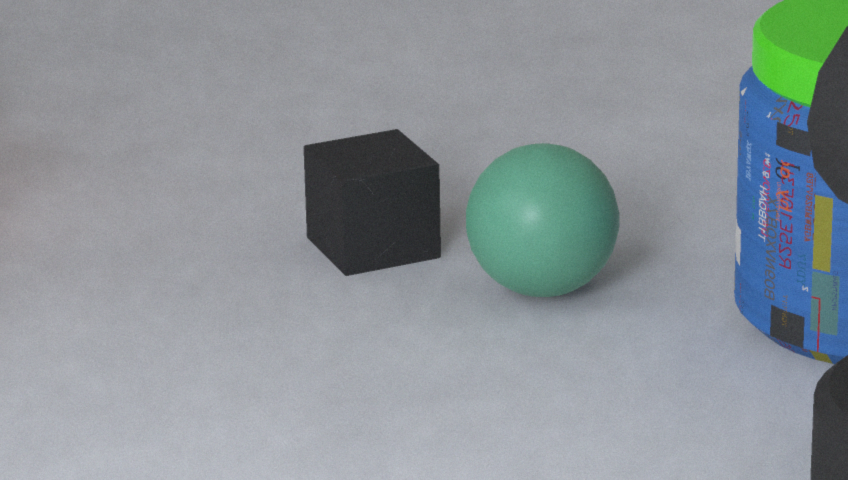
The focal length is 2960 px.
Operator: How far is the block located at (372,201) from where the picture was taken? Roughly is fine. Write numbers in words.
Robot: Thirty-eight inches
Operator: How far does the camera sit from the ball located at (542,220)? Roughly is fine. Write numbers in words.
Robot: Thirty-six inches
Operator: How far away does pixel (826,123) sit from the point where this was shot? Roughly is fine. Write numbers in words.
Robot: Thirty-one inches
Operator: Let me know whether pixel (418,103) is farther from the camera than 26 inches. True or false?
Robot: True
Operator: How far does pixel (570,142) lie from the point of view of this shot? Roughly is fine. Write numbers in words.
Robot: Forty-two inches
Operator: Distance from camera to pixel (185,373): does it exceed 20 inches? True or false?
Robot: True
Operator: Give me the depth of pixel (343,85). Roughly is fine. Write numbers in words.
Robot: Forty-four inches
